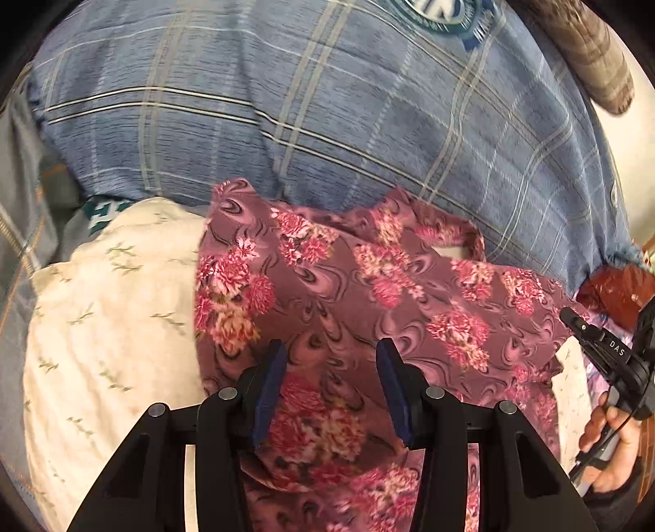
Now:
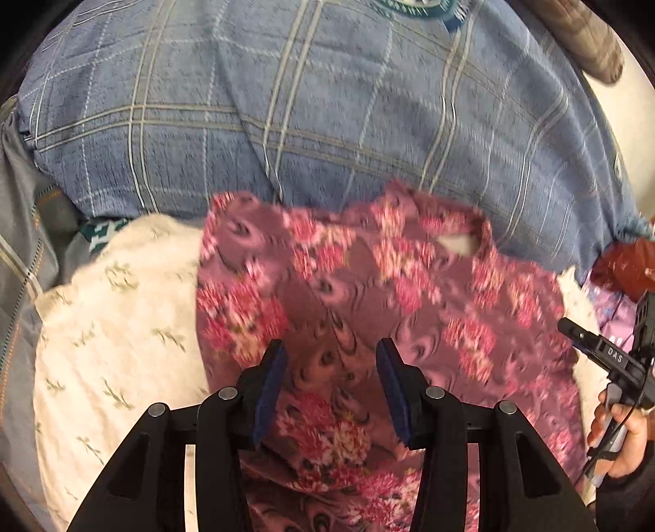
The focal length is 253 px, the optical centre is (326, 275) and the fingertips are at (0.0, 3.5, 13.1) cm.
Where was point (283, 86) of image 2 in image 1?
[300, 86]
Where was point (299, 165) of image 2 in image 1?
[307, 165]
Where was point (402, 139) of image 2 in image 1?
[408, 150]
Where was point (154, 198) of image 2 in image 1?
[159, 182]
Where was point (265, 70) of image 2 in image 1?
[284, 68]
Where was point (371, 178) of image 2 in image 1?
[374, 184]
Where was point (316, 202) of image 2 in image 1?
[319, 202]
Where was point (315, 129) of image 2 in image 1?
[327, 130]
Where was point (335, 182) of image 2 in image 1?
[339, 185]
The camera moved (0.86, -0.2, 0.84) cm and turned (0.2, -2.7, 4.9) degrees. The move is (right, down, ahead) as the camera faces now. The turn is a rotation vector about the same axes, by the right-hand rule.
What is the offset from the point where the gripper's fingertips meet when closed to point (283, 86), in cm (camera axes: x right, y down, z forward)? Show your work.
Same point in image 1: (300, 86)
Lens distortion: too large to triangulate
Depth by eye ≈ 17.1 cm
Right of the camera ≈ -3.8 cm
Down from the camera ≈ -16.2 cm
Offset = (right, down, depth) − fingertips = (-3.8, -16.2, 17.1) − (0.0, 3.5, 13.1) = (-3.8, -19.7, 4.0) cm
Between the fingers? no
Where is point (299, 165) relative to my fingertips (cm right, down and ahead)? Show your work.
Same point in image 1: (307, 165)
Lens distortion: small
With the camera's turn undone = (307, 165) rotated by (-0.2, 2.7, -4.9) degrees = (310, 168)
Shift in x = 310 − 299 = 11 px
Pixels from centre = 310 − 326 = -16 px
Depth = (focal length × move right − pixels from centre × move ahead) / shift = (253 × 0.86 − (-16) × 0.84) / 11 = (217.58 − (-13.44)) / 11 = 231.02 / 11 = 21.0 cm
Right of the camera ≈ -2.4 cm
Down from the camera ≈ -9.7 cm
Offset = (right, down, depth) − fingertips = (-2.4, -9.7, 21.0) − (0.0, 3.5, 13.1) = (-2.4, -13.2, 7.9) cm
Between the fingers? no
